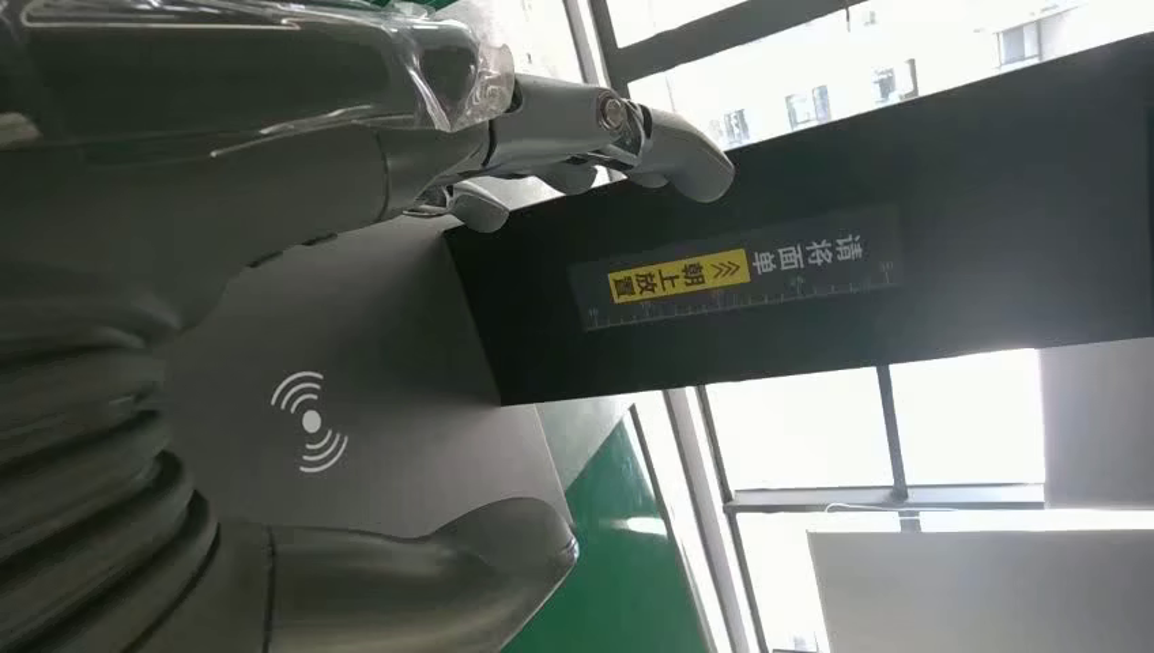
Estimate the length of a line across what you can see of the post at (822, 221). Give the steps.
Real size ≈ 14.5 cm
Endpoints: (798, 132), (861, 366)
Size in the image = √((861 − 798)² + (366 − 132)²) = 242 px
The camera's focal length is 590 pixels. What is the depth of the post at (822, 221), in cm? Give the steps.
Distance = focal length × real size / size in the image = 590 × 14.5 / 242 = 35.4 cm
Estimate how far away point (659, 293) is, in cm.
39.7
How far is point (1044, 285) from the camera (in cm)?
30.5
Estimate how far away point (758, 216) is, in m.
0.353
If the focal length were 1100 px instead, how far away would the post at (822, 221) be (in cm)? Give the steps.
Distance = focal length × real size / size in the image = 1100 × 14.5 / 242 = 65.9 cm
